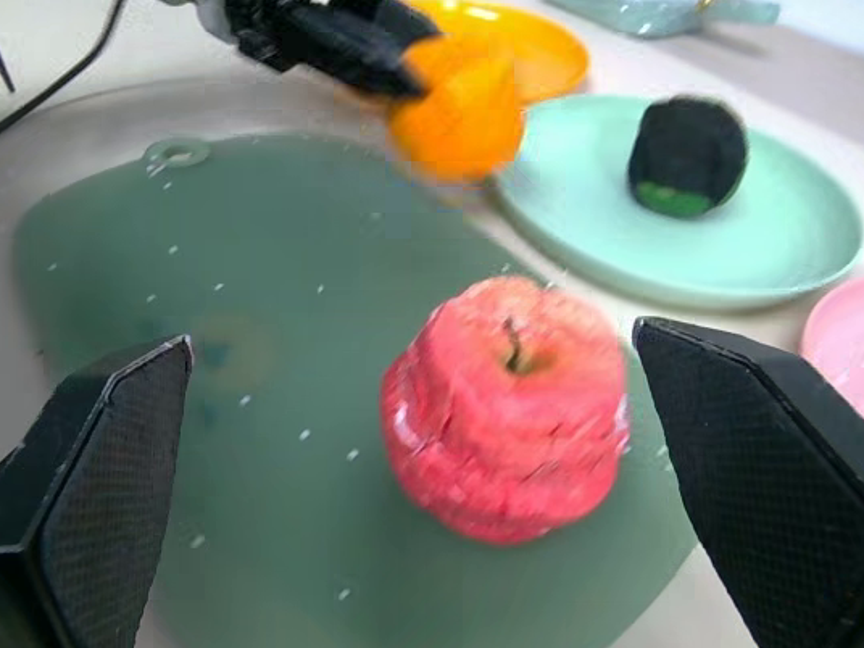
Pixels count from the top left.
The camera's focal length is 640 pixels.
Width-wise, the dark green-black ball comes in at 5.7 cm.
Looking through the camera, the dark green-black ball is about 32.8 cm away.
